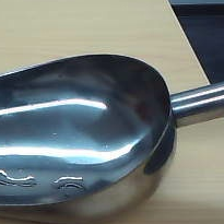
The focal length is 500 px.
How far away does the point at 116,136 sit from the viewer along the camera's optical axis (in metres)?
0.289

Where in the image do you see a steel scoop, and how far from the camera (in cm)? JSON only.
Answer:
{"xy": [48, 139], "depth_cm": 29.8}

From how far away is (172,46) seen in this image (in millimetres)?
421

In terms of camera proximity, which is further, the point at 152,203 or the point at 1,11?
the point at 1,11

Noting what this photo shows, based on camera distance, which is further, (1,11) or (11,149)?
(1,11)

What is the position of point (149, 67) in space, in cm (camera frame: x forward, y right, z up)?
(28.3, 2.1, 2.5)

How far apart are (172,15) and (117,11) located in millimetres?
51

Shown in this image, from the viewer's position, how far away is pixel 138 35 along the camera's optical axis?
1.418ft

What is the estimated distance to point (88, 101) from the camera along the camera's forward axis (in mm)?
303

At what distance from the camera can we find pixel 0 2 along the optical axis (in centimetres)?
47.1

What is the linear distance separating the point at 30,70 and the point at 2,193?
82 mm

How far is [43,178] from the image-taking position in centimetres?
28.6

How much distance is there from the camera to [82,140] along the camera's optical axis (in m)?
0.295

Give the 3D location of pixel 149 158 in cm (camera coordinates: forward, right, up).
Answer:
(24.5, 1.8, -2.2)

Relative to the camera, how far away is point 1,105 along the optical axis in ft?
1.013

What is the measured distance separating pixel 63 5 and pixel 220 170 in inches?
9.46

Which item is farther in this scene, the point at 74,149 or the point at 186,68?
the point at 186,68

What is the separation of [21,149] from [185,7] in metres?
1.830
